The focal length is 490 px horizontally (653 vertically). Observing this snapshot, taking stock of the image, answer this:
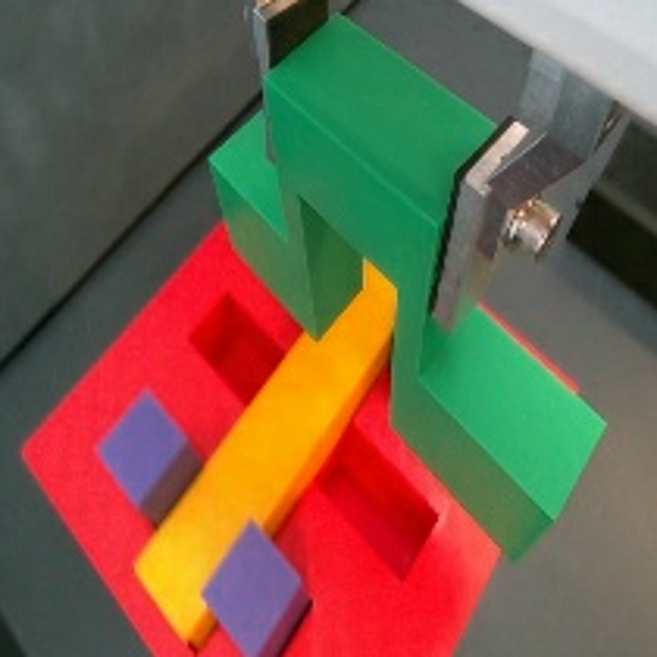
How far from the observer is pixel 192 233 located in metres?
0.40

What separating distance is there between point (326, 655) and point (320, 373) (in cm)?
10.3

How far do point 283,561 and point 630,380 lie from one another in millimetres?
276

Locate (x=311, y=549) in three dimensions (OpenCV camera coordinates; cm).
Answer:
(-0.9, 8.6, 25.7)

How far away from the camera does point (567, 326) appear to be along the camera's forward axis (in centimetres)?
35.9

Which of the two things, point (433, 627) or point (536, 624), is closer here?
point (433, 627)

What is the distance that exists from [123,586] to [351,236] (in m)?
0.19

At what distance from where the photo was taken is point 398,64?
141 millimetres

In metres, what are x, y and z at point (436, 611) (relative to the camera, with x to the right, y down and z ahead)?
(0.054, 0.105, 0.244)

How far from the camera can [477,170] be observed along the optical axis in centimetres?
10.7

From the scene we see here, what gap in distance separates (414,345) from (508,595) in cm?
20.0

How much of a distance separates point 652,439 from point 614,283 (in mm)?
94

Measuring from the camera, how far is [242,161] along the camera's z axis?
21.0 centimetres

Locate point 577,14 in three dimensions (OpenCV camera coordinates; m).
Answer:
(0.032, -0.030, 0.060)

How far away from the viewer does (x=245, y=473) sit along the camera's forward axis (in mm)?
243

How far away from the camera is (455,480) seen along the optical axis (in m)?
0.19

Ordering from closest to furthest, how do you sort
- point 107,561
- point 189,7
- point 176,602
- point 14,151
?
point 176,602, point 107,561, point 14,151, point 189,7

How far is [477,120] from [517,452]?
0.08 m

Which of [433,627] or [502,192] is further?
[433,627]

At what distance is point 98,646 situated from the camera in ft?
0.96

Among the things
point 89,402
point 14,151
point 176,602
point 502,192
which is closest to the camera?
point 502,192

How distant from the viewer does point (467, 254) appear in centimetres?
11.6

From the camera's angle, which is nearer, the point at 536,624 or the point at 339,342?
the point at 339,342
